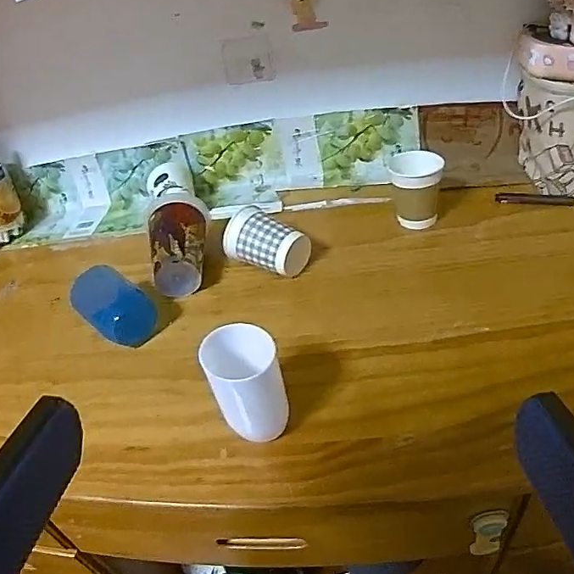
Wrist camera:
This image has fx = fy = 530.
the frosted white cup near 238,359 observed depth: 42.3 centimetres
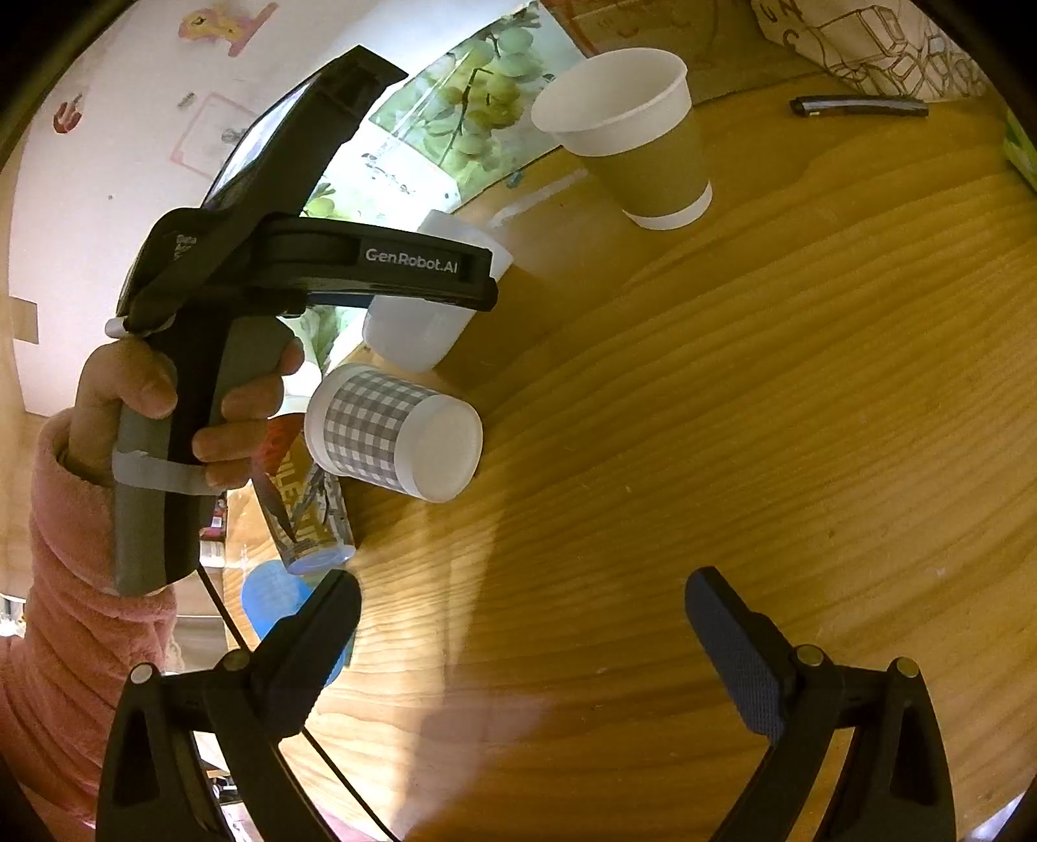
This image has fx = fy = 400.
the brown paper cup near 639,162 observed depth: 12.7 centimetres
